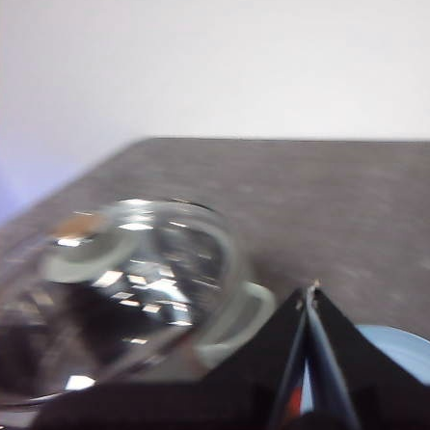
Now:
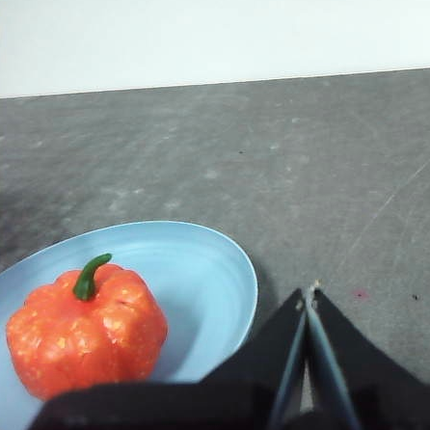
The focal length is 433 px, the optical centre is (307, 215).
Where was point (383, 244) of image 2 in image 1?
out of view
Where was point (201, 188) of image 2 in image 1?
[423, 282]
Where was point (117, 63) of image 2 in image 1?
[333, 117]
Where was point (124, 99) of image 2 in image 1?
[338, 153]
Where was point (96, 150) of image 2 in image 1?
[324, 216]
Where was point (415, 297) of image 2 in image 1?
out of view
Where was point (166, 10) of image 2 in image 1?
[385, 75]
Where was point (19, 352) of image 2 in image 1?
out of view
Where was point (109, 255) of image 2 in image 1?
hidden
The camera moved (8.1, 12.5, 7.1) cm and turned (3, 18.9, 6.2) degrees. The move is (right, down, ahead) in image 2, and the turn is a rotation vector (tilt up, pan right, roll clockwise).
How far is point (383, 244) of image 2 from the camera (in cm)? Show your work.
Match in image 1: out of view, so can't triangulate
Depth by eye ≈ 34.0 cm
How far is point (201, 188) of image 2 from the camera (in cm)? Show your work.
Match in image 1: (423, 282)
Lens distortion: small
Corrected for the turn = (423, 282) rotated by (-3, -18.9, -6.2) degrees = (286, 298)
Parallax in y = 298 - 188 = 110 px
Pixels from centre = 298 - 215 = 83 px
Depth = (focal length * move down - pixels from centre * move ahead) / parallax = (433 * 12.5 - 83 * 7.1) / 110 = (5412.5 - 589.3) / 110 = 4823.2 / 110 = 43.8 cm
